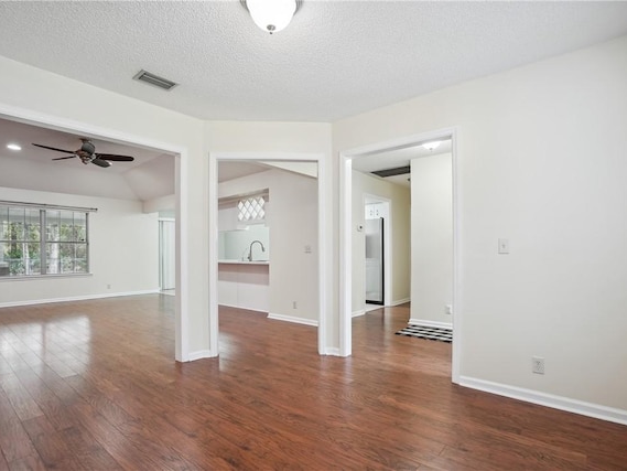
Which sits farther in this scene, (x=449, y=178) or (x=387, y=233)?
(x=387, y=233)

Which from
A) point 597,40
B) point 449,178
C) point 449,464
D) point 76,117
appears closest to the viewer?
point 449,464

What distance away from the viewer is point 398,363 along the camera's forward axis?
3.55 metres

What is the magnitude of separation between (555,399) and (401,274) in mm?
4895

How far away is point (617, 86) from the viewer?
7.77ft

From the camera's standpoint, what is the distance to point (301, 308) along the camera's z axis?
548 cm

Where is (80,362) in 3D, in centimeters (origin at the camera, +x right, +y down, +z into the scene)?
(-243, 132, 356)

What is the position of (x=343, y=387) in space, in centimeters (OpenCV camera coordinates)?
(25, 128, 291)

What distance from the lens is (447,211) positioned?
5139mm

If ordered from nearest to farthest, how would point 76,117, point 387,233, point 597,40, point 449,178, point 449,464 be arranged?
point 449,464 → point 597,40 → point 76,117 → point 449,178 → point 387,233

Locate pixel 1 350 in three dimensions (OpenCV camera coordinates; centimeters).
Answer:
(-368, 135, 399)

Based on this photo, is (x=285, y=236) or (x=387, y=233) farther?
(x=387, y=233)

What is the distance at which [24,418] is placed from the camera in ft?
7.71

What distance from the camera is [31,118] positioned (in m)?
2.61

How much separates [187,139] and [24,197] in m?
6.10

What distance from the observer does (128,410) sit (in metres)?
2.47

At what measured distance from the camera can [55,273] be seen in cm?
781

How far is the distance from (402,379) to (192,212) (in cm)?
267

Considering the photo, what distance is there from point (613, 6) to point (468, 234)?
1671 mm

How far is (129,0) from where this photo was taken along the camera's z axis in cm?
193

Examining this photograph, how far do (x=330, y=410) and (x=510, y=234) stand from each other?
1.95 meters

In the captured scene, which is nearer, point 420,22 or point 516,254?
point 420,22

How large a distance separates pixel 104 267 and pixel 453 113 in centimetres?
867
